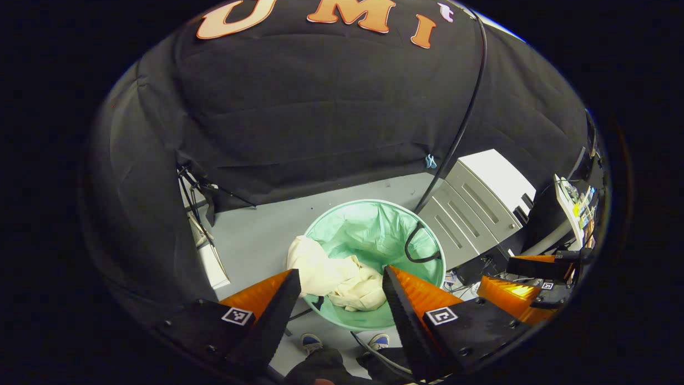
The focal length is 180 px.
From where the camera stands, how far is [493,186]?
1.380 ft

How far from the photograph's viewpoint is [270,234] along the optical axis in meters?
0.89

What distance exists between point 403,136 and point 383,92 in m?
0.29

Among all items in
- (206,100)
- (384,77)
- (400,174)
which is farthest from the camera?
(400,174)

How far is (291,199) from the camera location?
1.06 metres

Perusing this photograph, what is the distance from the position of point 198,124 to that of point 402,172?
1.14 m

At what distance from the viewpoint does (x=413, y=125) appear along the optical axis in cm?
76.1

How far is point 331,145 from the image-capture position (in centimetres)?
81.1

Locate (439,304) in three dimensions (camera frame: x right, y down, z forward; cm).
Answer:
(6.7, 8.5, 8.4)

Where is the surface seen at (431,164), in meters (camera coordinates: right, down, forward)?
(0.562, -0.204, 1.005)

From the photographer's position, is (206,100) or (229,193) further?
(229,193)

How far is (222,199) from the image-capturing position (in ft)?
2.81

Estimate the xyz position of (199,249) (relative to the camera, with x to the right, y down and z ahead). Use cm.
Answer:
(-82.2, 36.8, 73.1)

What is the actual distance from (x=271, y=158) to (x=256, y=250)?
546 millimetres

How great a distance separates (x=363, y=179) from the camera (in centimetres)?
107.3

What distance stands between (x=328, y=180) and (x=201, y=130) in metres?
0.74

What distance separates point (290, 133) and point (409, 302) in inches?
29.69

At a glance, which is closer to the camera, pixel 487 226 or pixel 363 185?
pixel 487 226

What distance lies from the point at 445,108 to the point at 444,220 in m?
0.60

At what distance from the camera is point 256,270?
0.74 metres

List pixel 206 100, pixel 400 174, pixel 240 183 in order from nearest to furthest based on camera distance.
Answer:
pixel 206 100 < pixel 240 183 < pixel 400 174

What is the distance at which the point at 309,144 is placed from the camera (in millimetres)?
772
